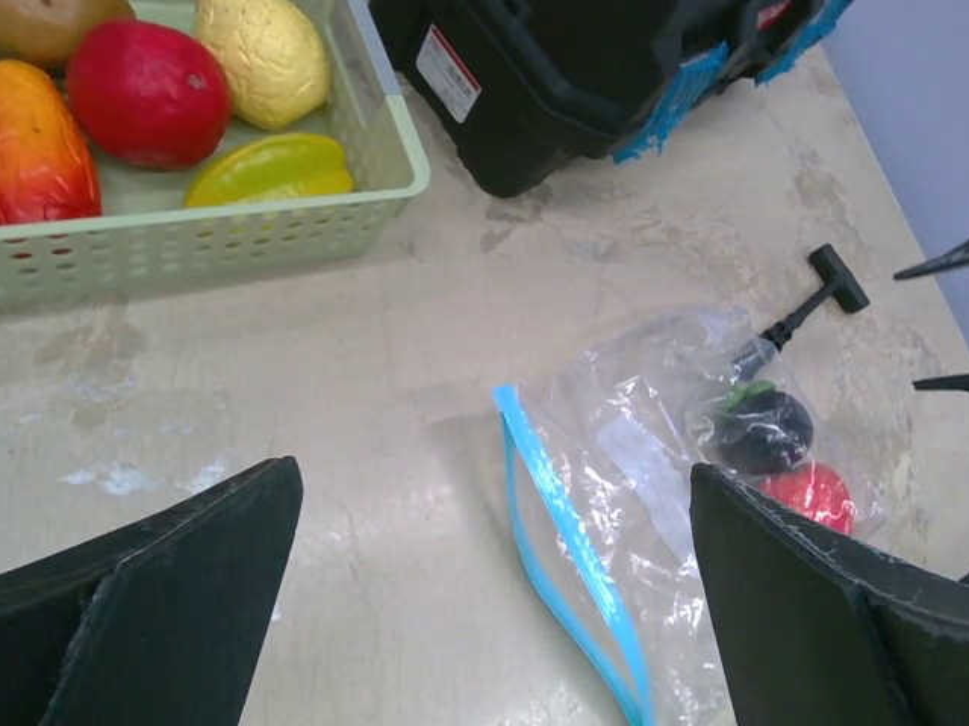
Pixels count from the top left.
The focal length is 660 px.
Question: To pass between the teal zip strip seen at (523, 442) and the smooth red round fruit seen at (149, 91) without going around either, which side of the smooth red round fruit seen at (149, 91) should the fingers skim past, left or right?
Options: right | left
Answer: right

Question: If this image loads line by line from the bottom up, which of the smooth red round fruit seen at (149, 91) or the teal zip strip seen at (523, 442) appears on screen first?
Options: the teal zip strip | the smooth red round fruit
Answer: the teal zip strip

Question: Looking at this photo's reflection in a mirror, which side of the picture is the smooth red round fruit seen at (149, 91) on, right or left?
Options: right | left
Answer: right

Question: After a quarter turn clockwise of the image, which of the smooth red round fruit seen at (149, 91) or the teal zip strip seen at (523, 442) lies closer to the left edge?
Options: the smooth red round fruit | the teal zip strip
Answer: the teal zip strip

